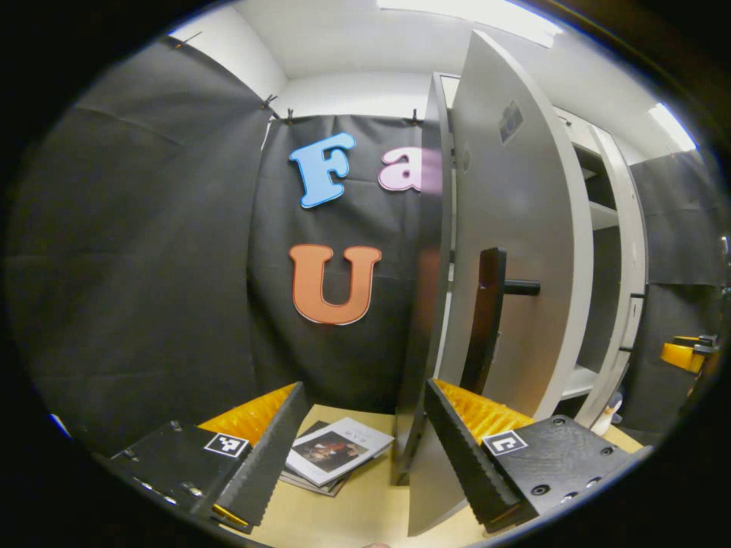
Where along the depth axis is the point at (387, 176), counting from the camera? Depth: 898 millimeters.
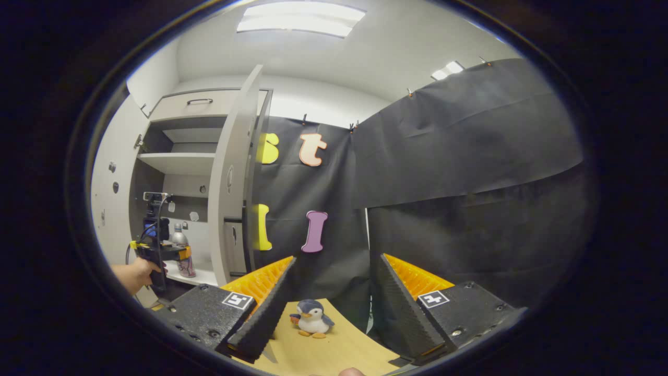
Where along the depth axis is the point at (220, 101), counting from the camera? Depth: 435 millimeters.
